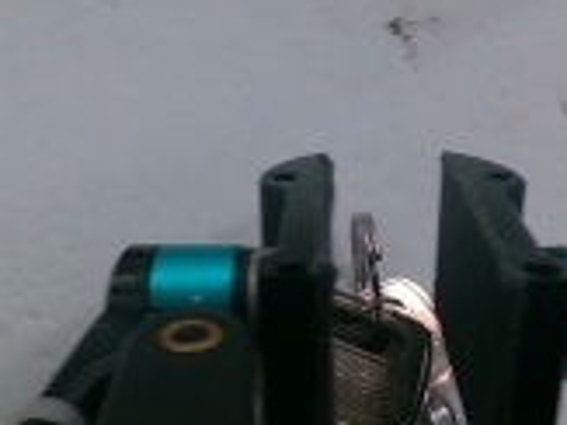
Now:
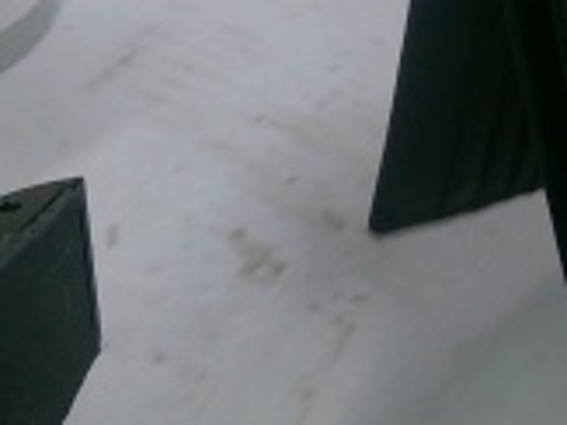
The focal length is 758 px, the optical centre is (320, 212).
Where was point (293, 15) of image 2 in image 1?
out of view
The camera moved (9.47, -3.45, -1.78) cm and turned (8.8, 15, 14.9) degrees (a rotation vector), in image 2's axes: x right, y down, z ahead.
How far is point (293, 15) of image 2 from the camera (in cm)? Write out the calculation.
In image 1: out of view, so can't triangulate
Depth ≈ 32.1 cm
